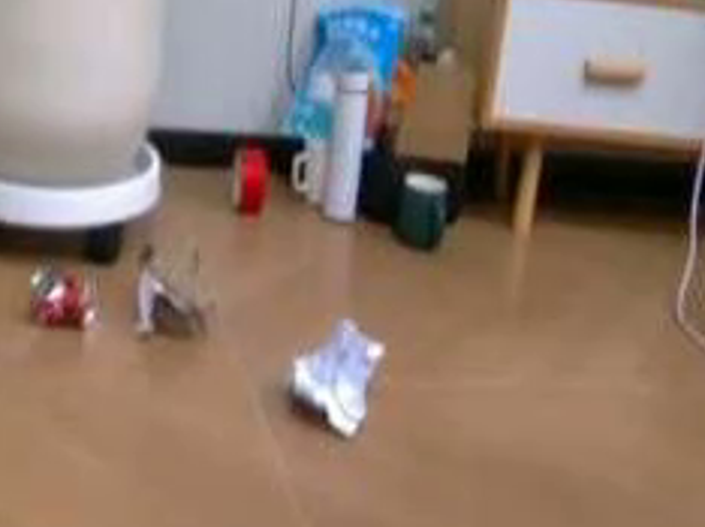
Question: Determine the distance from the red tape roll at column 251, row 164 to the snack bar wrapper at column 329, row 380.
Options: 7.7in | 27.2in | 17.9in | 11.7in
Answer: 27.2in

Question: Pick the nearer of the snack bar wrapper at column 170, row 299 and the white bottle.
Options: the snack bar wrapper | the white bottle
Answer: the snack bar wrapper

